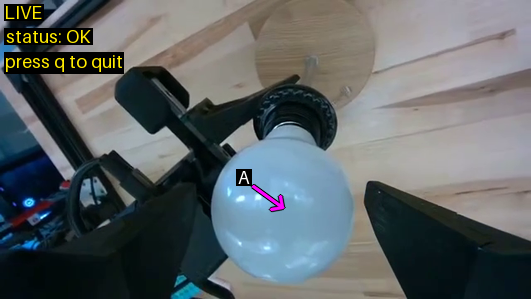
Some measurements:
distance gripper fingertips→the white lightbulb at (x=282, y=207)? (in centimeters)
1.5
